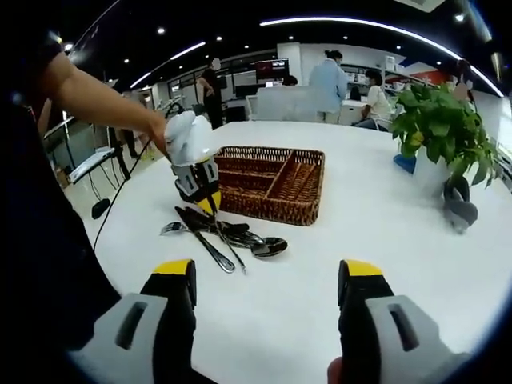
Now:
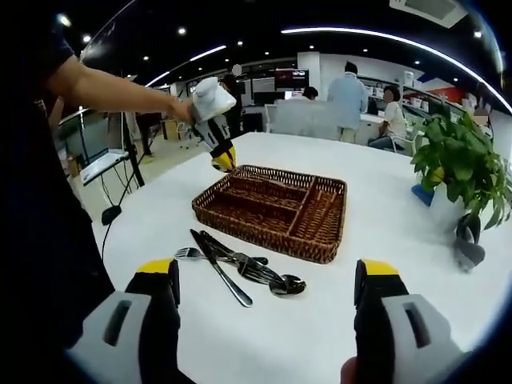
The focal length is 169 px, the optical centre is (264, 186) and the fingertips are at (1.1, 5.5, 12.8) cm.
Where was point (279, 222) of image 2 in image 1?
[259, 192]
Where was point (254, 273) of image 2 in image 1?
[235, 238]
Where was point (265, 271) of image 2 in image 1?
[246, 236]
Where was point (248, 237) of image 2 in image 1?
[229, 206]
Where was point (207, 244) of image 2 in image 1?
[191, 218]
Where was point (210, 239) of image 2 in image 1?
[194, 213]
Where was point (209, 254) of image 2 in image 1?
[192, 227]
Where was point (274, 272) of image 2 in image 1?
[255, 235]
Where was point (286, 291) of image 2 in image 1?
[267, 252]
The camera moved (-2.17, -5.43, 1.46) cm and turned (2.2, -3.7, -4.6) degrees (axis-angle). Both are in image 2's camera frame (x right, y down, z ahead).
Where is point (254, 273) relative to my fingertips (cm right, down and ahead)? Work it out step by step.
Same point in image 1: (235, 238)
Lens distortion: too large to triangulate
Depth ~ 27.1 cm
Right of the camera ~ -1.9 cm
Down from the camera ~ 15.3 cm
Offset = (right, down, depth) - fingertips = (-1.9, 15.3, 27.1) - (1.1, 5.5, 12.8) = (-3.0, 9.8, 14.3) cm
If I closed now, would that point be between the fingertips? no
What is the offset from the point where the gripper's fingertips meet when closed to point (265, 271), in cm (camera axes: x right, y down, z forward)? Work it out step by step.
Same point in image 1: (246, 236)
Lens distortion: too large to triangulate
Depth ~ 27.1 cm
Right of the camera ~ 0.1 cm
Down from the camera ~ 15.0 cm
Offset = (right, down, depth) - fingertips = (0.1, 15.0, 27.1) - (1.1, 5.5, 12.8) = (-1.0, 9.5, 14.3) cm
If I closed now, would that point be between the fingertips? no
